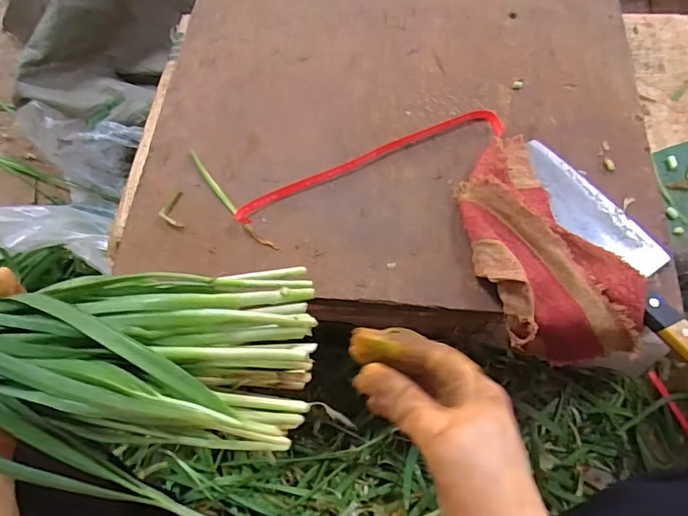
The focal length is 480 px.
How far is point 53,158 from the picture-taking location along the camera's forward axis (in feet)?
2.713

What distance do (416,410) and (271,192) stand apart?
10.97 inches

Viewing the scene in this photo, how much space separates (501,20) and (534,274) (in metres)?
0.334

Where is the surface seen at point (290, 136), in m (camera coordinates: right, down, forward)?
(-0.058, -0.131, 0.517)

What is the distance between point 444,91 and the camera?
0.531 metres

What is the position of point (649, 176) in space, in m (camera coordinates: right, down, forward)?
(0.300, -0.080, 0.471)

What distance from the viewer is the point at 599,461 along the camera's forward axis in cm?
71.0

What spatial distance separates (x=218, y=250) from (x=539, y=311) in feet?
0.990

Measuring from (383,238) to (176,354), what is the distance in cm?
24.5

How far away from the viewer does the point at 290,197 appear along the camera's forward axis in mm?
486

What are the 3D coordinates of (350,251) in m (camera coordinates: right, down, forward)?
(0.006, -0.006, 0.457)

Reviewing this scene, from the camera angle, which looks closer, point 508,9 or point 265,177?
point 265,177

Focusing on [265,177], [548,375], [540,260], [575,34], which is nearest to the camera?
[540,260]

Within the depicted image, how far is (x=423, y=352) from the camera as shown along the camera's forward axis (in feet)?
1.051

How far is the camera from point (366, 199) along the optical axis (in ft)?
1.570

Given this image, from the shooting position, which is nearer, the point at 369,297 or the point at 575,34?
the point at 369,297

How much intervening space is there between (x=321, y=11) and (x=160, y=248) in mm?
351

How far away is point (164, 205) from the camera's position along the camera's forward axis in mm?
485

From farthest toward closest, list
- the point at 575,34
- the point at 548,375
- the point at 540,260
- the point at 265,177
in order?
the point at 548,375, the point at 575,34, the point at 265,177, the point at 540,260

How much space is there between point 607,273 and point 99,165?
2.644 feet

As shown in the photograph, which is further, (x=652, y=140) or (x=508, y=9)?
(x=508, y=9)

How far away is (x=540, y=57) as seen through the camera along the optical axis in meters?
0.544

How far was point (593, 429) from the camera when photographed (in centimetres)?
72.3
